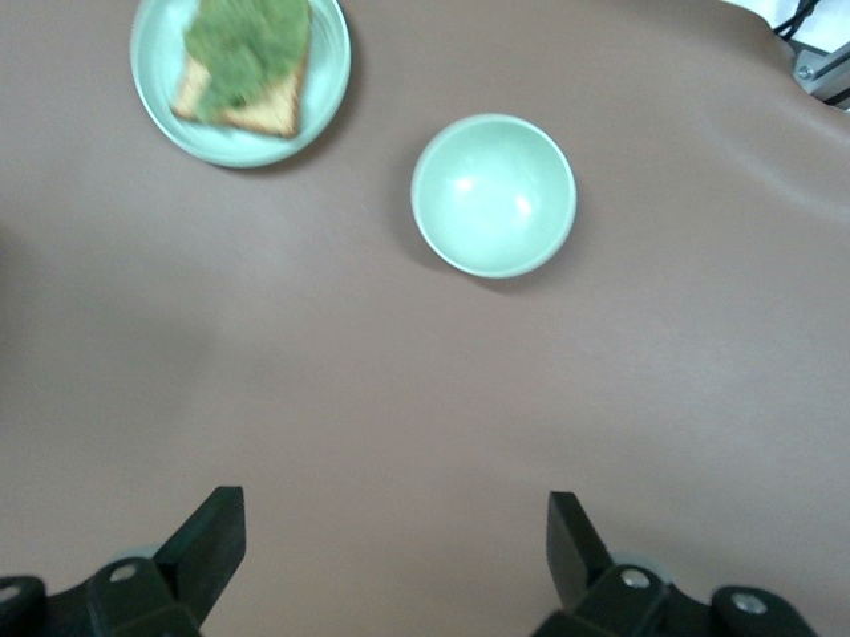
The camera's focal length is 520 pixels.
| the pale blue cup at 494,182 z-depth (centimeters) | 47.1 |
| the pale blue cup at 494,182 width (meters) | 0.135 |
